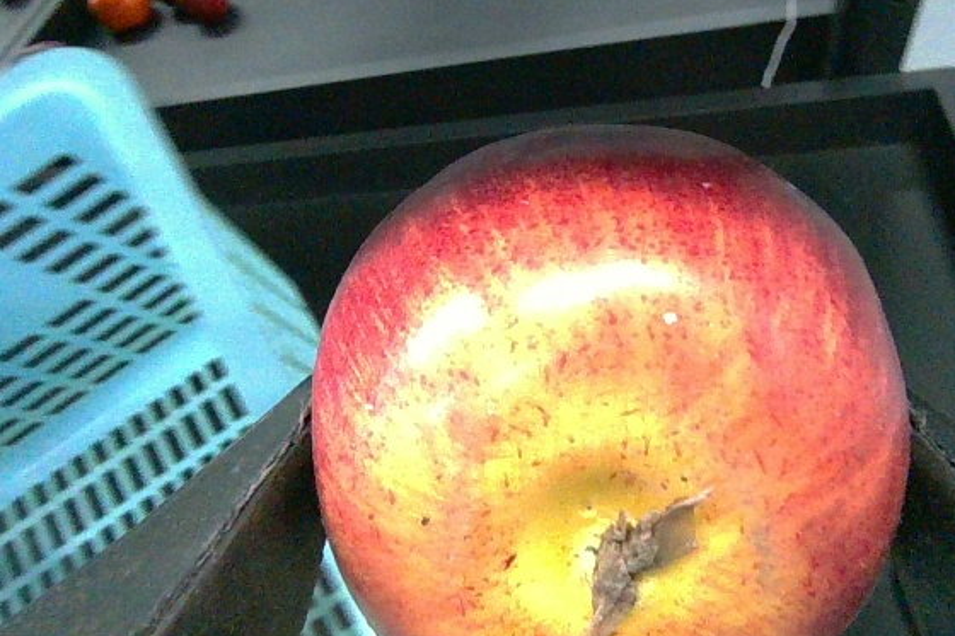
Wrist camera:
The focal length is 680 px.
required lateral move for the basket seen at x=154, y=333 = left
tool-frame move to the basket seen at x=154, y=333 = 9.1 inches left, 6.5 inches down, 8.9 inches forward
